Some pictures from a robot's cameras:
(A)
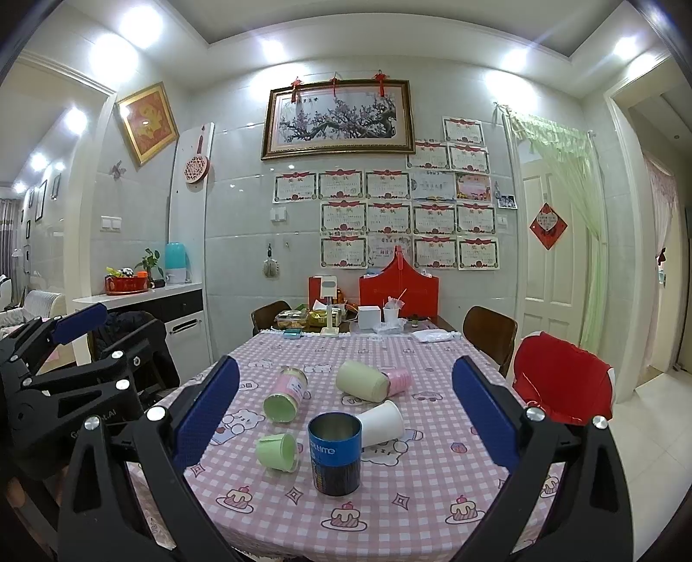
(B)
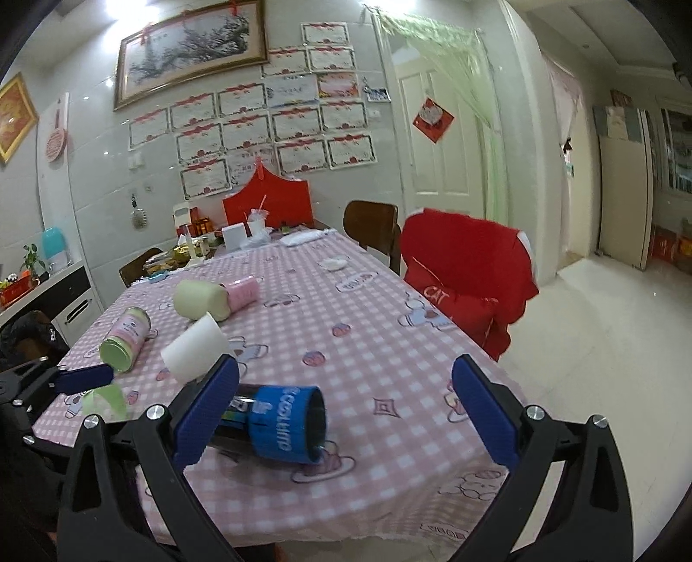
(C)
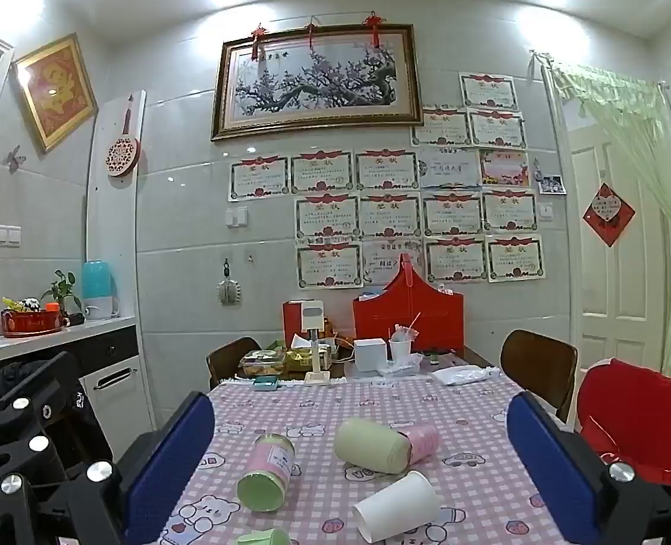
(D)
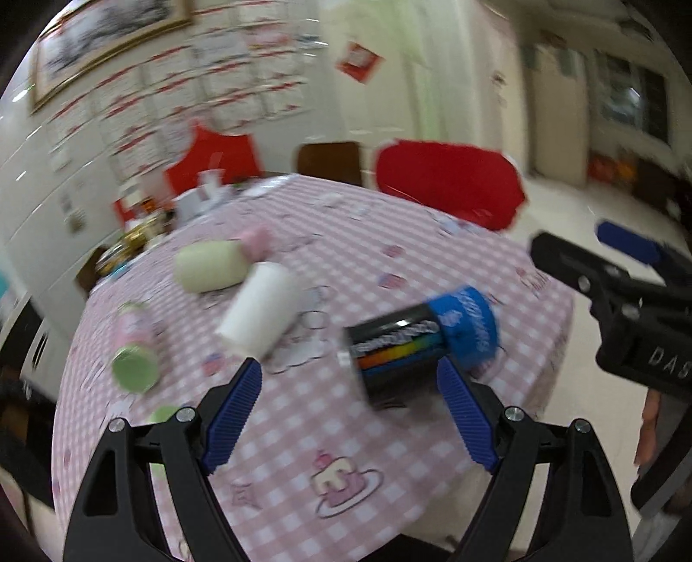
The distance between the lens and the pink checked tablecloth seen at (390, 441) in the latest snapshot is 0.2 metres.
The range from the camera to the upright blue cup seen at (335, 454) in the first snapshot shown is 0.3 metres.
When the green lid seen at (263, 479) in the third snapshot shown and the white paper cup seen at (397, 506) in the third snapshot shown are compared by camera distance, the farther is the green lid.
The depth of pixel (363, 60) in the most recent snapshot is 1.7 metres.
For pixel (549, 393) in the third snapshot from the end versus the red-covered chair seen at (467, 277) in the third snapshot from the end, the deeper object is pixel (549, 393) in the third snapshot from the end.
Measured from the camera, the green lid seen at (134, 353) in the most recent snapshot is 0.2 metres away.
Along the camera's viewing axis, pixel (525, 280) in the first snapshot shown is 1.5 metres out.
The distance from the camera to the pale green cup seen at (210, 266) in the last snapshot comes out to 0.3 metres.
